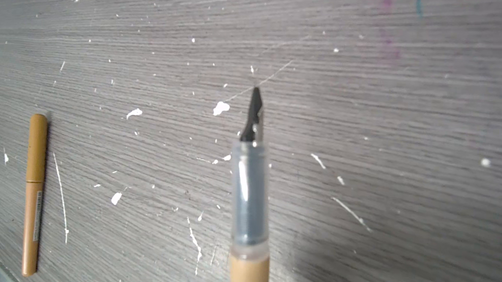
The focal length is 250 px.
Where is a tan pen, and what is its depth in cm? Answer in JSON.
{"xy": [39, 123], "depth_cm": 23.0}
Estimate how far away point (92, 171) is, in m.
0.204
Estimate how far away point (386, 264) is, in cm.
10.7
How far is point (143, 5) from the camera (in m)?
0.187
